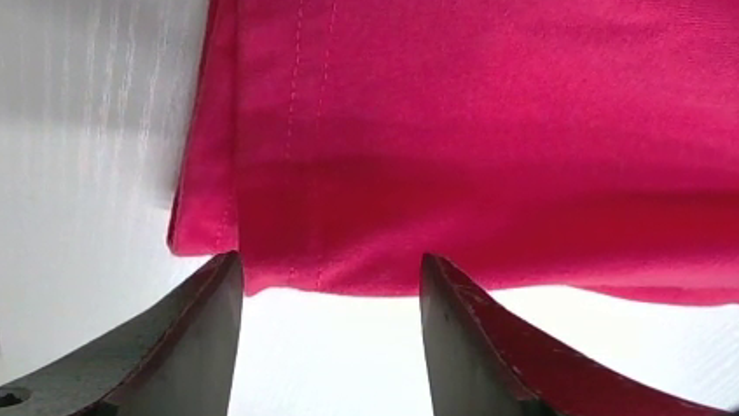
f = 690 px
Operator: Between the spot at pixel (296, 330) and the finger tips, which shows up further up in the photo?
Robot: the finger tips
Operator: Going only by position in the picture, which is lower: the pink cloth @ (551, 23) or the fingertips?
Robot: the fingertips
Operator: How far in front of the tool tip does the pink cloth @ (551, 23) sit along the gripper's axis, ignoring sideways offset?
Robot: ~0.030 metres
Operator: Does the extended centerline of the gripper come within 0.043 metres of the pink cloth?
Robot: no
